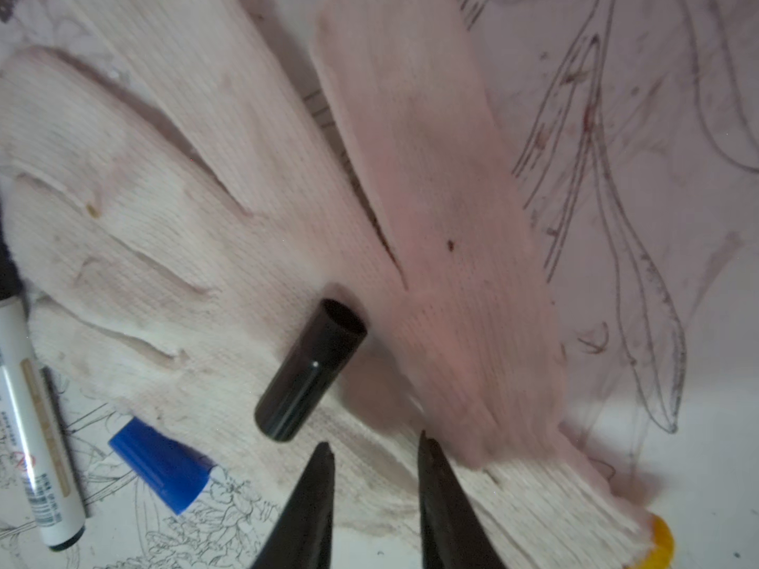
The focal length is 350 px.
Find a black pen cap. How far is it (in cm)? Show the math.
Position in the image: (310, 371)
Edges: (266, 437), (350, 308)
Size in pixels = √((350 - 266)² + (437 - 308)²) = 154 px
True size ≈ 3.9 cm
Distance from the camera = focal length · true size / size in pixels = 350 · 3.9 / 154 = 8.9 cm
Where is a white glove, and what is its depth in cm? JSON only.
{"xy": [185, 260], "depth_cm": 9.9}
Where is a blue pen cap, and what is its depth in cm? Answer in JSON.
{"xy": [161, 463], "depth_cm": 12.2}
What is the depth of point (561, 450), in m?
0.094
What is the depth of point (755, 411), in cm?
8.8
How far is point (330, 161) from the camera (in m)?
0.082
